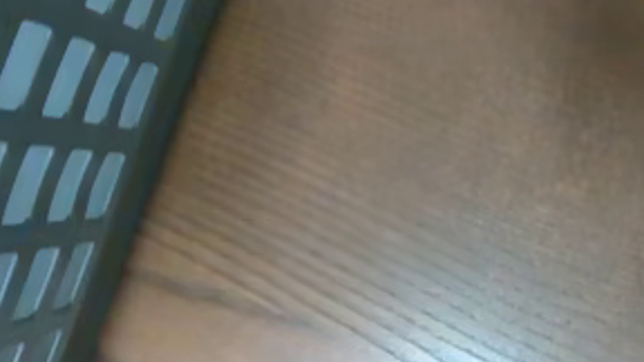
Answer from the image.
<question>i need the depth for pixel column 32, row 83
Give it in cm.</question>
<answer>about 23.2 centimetres</answer>
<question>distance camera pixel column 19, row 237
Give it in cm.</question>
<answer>about 25.5 centimetres</answer>
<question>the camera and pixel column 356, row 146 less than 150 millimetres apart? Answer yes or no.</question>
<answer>no</answer>
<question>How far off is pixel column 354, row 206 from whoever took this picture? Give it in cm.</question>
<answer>about 31.7 centimetres</answer>
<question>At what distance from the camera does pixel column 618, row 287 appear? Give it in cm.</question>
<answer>about 27.7 centimetres</answer>
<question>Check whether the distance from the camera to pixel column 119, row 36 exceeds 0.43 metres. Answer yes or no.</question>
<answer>no</answer>
